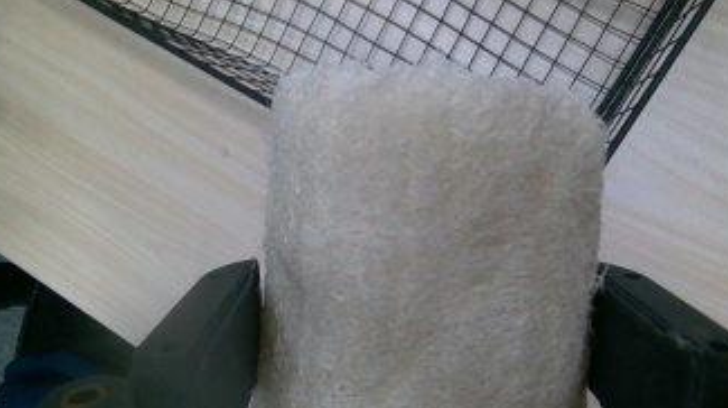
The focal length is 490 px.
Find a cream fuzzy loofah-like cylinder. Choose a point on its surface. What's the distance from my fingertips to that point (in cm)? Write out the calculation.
Where the fingertips would meet: at (411, 290), depth ≈ 11.2 cm
Cream fuzzy loofah-like cylinder: at (426, 297), depth ≈ 6.7 cm
Forward = object depth - fingertip depth = 6.7 - 11.2 = -4.5 cm
Right of the fingertips ≈ -0.2 cm
Down from the fingertips ≈ -0.2 cm
Distance = √(forward² + right² + down²) = √((-4.5)² + (-0.2)² + (-0.2)²) = 4.5 cm
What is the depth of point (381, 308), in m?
0.067
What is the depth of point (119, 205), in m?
0.326
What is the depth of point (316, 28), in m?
0.273
